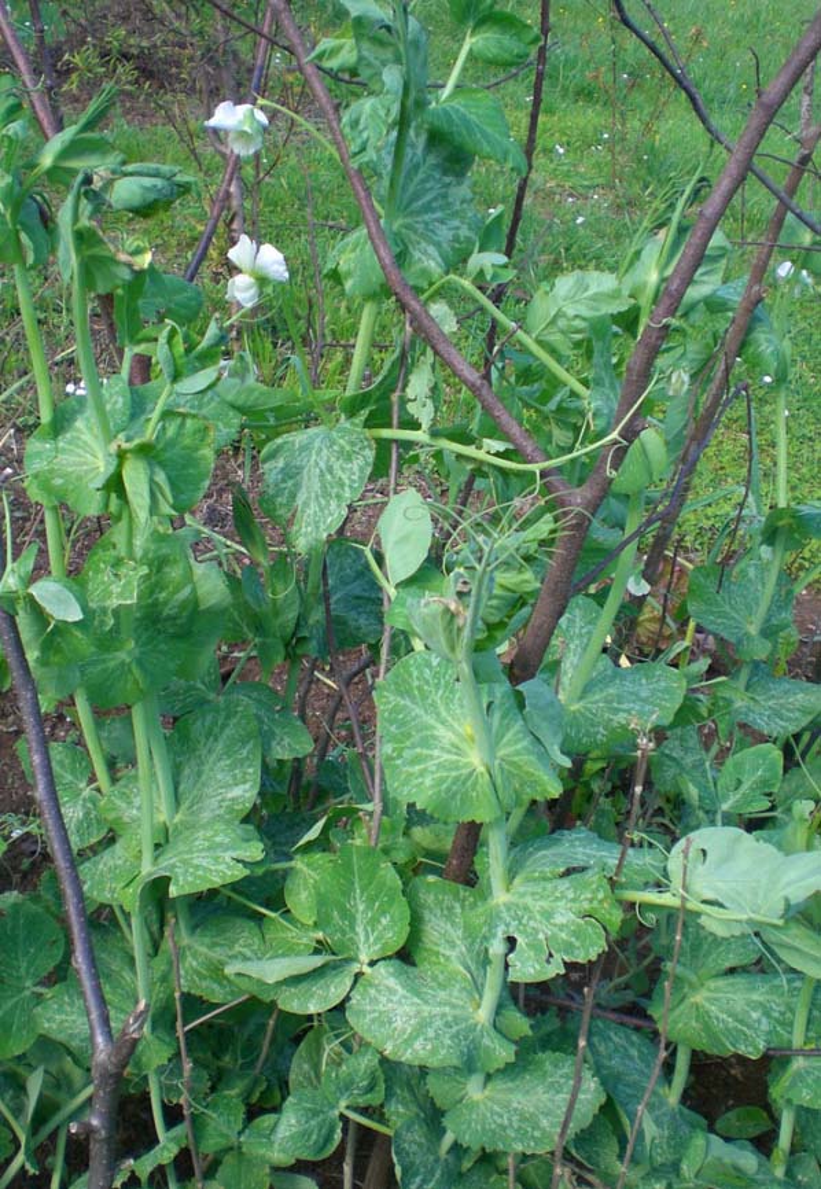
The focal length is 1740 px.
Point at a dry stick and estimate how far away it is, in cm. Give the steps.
Position in the image: (386, 597)
Edges: (374, 845), (407, 317)
Size in the image = sqrt((407 - 374)^2 + (845 - 317)^2) = 529 px
Real size ≈ 23.3 cm
Depth = focal length * real size / size in the image = 1740 * 23.3 / 529 = 76.6 cm
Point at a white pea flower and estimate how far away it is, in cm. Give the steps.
Position in the image: (254, 269)
Edges: (236, 301), (268, 243)
Size in the image = sqrt((268 - 236)^2 + (301 - 243)^2) = 66 px
Real size ≈ 2.8 cm
Depth = focal length * real size / size in the image = 1740 * 2.8 / 66 = 73.8 cm
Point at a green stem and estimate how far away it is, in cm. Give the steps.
Position in the image: (54, 510)
Edges: (17, 238), (103, 790)
Size in the image = sqrt((103 - 17)^2 + (790 - 238)^2) = 559 px
Real size ≈ 24.2 cm
Depth = focal length * real size / size in the image = 1740 * 24.2 / 559 = 75.3 cm
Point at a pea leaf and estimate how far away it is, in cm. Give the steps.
Position in the image: (426, 1018)
Edges: (354, 989), (512, 1052)
Size in the image = sqrt((512 - 354)^2 + (1052 - 989)^2) = 170 px
Real size ≈ 7.2 cm
Depth = focal length * real size / size in the image = 1740 * 7.2 / 170 = 73.7 cm
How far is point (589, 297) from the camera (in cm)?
73.3
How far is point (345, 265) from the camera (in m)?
0.754
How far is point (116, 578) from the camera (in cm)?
70.6
